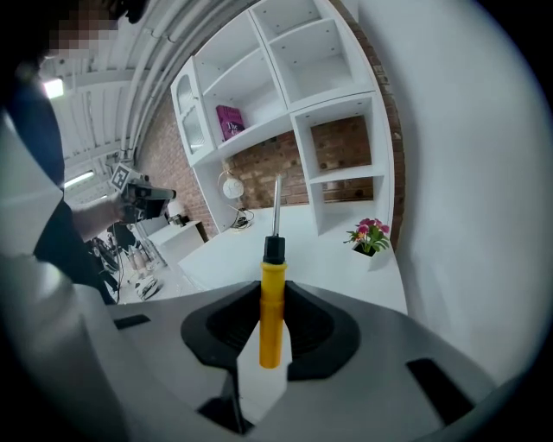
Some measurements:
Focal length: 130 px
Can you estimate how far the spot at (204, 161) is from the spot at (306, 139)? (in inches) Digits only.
25.3
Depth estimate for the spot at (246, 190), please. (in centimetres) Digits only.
104.1
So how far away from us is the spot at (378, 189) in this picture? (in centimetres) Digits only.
45.0
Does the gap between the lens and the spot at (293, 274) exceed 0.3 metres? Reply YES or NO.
YES
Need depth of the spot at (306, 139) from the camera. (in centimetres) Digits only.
47.5
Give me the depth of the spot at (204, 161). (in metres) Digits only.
0.736
